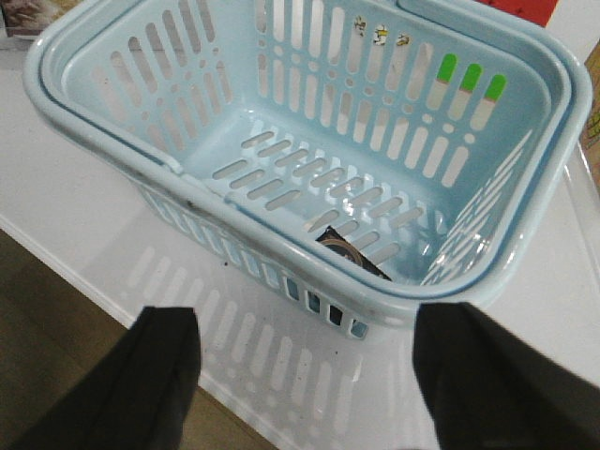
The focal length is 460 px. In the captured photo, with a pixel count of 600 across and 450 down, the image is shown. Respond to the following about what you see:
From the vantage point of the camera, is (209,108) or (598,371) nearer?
(598,371)

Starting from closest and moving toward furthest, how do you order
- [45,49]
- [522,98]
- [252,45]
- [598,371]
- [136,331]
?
[136,331]
[45,49]
[522,98]
[598,371]
[252,45]

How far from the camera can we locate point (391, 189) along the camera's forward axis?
1.494 ft

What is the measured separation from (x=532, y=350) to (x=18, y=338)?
4.400 ft

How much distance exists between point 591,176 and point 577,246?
0.270ft

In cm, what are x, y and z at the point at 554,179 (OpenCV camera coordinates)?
(13.6, -1.8, 24.6)

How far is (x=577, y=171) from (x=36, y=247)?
0.533 meters

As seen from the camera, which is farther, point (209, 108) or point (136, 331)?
point (209, 108)

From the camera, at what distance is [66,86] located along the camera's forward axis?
29.7 cm

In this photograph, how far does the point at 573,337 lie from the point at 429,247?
13.5cm

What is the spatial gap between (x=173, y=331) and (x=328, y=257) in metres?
0.130

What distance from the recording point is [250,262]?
37.1 cm

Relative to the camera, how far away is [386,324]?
219 millimetres

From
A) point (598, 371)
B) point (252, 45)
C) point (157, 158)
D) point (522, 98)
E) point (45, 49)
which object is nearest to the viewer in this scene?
point (157, 158)

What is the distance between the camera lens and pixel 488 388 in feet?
0.269

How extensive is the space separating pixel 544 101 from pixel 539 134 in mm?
40

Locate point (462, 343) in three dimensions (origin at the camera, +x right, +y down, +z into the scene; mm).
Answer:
(33, 26, 94)

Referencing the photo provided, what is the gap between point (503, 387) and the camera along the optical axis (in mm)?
82

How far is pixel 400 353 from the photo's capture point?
38.1cm

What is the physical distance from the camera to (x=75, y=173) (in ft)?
1.542

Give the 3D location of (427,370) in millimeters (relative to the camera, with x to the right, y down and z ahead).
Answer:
(28, 34, 101)

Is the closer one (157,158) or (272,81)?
(157,158)

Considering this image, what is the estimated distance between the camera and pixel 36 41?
29.4 centimetres
